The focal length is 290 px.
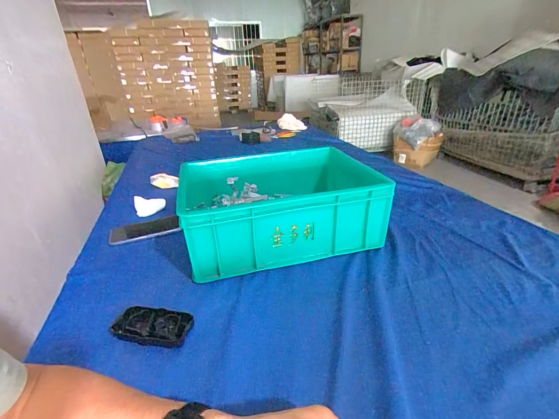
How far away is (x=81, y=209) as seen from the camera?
1.19 metres

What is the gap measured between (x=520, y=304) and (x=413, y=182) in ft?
1.80

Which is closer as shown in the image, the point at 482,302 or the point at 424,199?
the point at 482,302

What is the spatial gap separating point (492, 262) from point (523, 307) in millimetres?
122

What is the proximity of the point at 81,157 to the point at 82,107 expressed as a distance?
292mm

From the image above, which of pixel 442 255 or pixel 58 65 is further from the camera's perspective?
pixel 58 65

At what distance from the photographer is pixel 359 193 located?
543 mm

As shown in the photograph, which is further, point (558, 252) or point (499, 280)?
point (558, 252)

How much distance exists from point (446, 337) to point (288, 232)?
11.53 inches

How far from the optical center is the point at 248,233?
0.52m

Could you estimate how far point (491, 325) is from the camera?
0.43 meters

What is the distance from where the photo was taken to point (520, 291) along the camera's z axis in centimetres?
48.8

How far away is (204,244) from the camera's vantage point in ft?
1.68

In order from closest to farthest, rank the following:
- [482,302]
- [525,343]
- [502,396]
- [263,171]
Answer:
1. [502,396]
2. [525,343]
3. [482,302]
4. [263,171]

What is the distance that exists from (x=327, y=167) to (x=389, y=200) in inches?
10.35

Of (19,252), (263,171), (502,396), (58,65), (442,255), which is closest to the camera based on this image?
(502,396)

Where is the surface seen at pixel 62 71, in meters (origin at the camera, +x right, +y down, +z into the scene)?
(-0.927, -0.592, 1.259)

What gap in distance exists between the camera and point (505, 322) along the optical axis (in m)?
0.43

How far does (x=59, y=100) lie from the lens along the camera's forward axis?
1.24 meters

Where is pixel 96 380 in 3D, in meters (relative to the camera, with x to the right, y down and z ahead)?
(-0.191, 0.179, 0.308)

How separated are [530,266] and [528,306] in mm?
132

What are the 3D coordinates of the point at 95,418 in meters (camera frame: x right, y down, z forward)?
(-0.169, 0.191, 0.269)

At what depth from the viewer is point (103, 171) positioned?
56.23 inches
